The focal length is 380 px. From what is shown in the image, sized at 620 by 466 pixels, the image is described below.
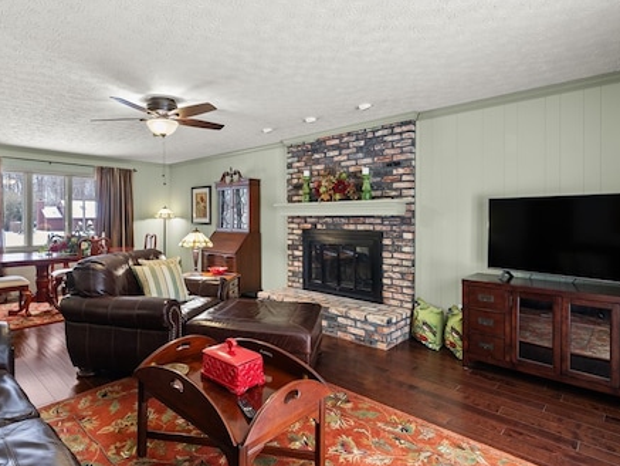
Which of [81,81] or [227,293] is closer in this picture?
[81,81]

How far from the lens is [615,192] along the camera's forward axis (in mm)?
3109

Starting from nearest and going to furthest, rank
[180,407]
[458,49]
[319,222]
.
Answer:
[180,407] → [458,49] → [319,222]

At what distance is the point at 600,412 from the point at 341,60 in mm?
2866

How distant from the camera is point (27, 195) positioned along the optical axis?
17.7 feet

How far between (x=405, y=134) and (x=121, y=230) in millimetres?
5048

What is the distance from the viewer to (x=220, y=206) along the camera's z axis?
6051 mm

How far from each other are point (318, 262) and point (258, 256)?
116 cm

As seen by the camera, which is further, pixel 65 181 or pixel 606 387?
pixel 65 181

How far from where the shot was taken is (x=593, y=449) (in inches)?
91.4

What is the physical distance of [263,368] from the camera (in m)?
1.96

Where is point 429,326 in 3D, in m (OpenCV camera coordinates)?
(1.10, 0.87, 3.79)

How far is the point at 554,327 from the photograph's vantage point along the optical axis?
9.82 feet

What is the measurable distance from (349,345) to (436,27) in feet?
9.15

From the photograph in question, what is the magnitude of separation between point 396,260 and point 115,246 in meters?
4.79

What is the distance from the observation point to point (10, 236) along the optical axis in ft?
17.2

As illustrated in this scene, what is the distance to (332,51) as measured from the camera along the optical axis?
8.03 ft

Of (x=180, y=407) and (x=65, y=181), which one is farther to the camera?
(x=65, y=181)

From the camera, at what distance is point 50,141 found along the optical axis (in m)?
4.72

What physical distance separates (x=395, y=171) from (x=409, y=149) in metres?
0.27

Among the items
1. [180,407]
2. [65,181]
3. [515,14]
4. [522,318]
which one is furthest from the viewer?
[65,181]

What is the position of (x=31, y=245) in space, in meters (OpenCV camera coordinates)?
(-4.36, 0.19, 5.46)

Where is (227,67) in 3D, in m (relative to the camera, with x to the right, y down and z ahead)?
(-0.60, -1.18, 2.61)
